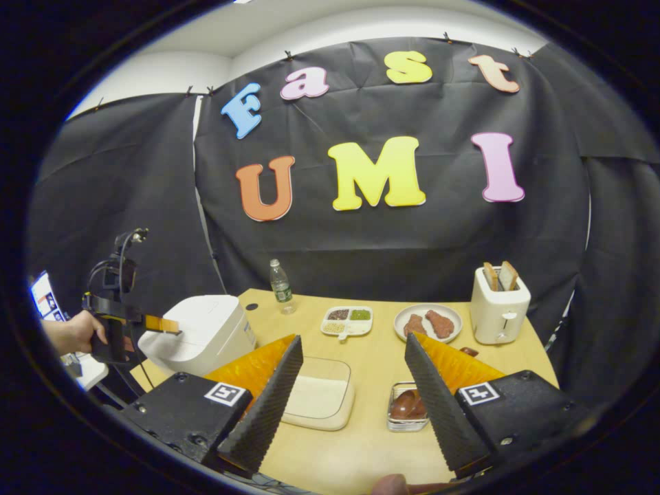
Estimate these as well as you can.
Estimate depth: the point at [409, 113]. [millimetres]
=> 672
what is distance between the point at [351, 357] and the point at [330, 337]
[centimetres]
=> 12.0
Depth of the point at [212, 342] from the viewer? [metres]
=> 0.370
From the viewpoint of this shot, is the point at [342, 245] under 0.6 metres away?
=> no
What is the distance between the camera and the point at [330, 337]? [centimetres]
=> 60.9
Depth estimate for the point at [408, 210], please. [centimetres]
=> 76.2
